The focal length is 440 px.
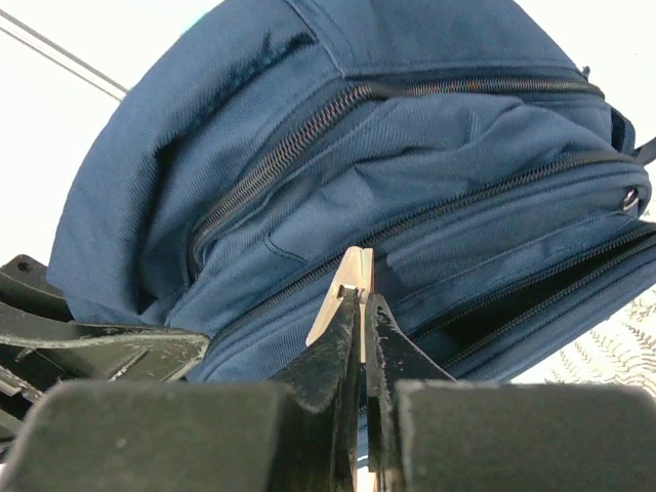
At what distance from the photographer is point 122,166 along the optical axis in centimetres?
15.1

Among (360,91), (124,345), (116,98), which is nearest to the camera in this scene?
(360,91)

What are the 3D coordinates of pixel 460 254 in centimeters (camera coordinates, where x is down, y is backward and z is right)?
(0.3, -16.3, 5.0)

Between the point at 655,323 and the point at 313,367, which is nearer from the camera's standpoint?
the point at 313,367

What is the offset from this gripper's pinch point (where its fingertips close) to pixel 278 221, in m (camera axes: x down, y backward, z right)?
(-0.029, -0.019, -0.030)

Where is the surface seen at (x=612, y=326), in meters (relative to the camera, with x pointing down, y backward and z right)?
(0.079, -0.412, 0.281)

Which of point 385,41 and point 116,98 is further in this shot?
point 116,98

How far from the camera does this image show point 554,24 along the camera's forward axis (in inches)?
19.21

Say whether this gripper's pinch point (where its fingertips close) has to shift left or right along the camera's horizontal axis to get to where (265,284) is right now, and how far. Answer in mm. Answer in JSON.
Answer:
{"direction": "left", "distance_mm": 38}

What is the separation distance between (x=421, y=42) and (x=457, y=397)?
136 mm

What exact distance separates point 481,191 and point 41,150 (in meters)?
0.760

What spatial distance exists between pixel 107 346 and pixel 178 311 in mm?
65

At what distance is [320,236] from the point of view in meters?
0.168

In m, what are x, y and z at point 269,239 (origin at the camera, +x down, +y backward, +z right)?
(-0.002, -0.171, -0.022)

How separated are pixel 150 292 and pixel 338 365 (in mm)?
128

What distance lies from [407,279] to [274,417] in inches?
5.44

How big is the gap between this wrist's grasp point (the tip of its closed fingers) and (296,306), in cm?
5.1

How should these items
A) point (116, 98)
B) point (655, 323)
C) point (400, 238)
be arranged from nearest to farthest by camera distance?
point (400, 238), point (655, 323), point (116, 98)

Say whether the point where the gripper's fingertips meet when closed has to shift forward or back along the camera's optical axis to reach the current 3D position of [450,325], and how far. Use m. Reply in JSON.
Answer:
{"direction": "forward", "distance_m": 0.029}

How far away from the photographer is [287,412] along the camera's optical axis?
3.6 centimetres

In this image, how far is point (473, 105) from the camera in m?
0.145

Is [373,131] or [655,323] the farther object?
[655,323]

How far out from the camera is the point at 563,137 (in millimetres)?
155

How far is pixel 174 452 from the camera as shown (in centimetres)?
3.2

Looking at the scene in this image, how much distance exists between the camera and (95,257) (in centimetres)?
17.2

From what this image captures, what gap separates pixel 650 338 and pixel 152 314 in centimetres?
42.6

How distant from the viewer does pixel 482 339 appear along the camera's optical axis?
172 mm
